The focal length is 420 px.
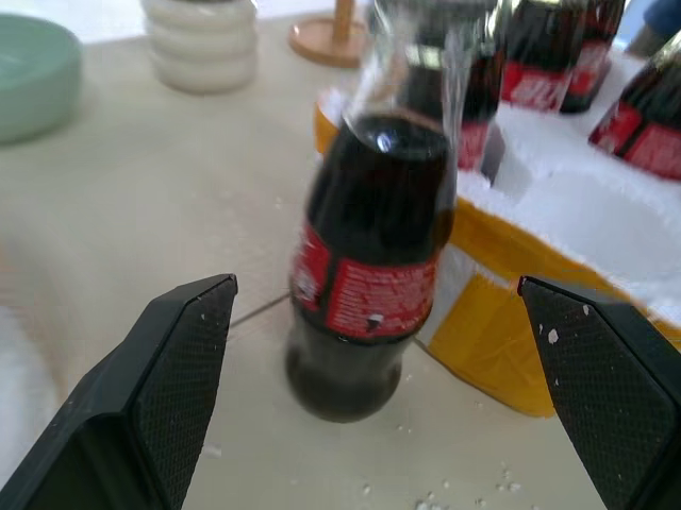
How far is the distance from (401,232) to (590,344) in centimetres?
6.6

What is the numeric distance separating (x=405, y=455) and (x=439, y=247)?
0.384 ft

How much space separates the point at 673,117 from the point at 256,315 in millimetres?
237

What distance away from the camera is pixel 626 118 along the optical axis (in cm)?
21.2

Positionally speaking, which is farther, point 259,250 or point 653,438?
point 259,250

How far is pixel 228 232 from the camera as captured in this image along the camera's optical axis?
293 millimetres

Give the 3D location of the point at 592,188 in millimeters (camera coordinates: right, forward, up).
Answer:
(121, 200, 33)

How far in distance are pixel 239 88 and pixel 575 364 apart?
0.426 m

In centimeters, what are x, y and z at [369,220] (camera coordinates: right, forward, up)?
(0.9, 13.0, 1.1)

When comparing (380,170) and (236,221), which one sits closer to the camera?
(380,170)

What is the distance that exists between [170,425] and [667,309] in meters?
0.153

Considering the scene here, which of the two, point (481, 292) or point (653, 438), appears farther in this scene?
point (481, 292)

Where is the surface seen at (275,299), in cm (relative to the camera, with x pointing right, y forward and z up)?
(-4.0, 26.0, -2.7)

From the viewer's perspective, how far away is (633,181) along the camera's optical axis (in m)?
0.204

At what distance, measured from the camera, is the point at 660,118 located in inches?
7.87

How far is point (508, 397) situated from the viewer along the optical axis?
0.215 m

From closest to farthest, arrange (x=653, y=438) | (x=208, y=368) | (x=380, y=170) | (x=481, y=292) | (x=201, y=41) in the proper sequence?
1. (x=653, y=438)
2. (x=208, y=368)
3. (x=380, y=170)
4. (x=481, y=292)
5. (x=201, y=41)

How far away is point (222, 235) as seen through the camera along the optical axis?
0.290 meters

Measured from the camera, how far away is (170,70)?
388mm

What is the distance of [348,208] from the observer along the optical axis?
5.13 inches

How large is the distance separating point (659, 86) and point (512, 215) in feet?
0.395

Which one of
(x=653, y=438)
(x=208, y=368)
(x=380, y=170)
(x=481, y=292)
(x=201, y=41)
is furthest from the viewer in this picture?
(x=201, y=41)

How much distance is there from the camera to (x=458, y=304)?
0.633 ft
